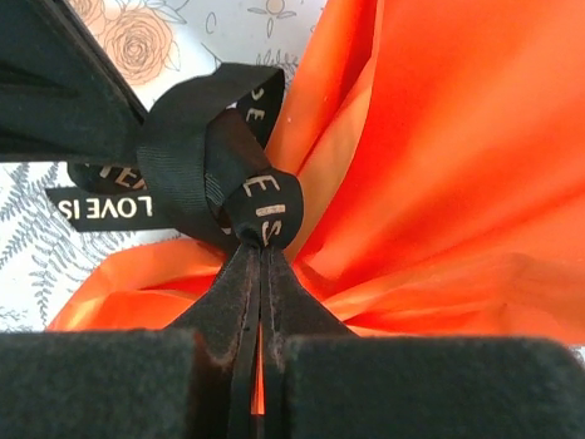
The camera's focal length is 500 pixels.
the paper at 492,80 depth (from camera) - 22.0 centimetres.
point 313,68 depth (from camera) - 20.4 centimetres.
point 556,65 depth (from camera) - 21.5 centimetres.
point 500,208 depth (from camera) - 22.2 centimetres.
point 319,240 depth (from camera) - 22.9 centimetres.
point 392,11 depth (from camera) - 21.6 centimetres.
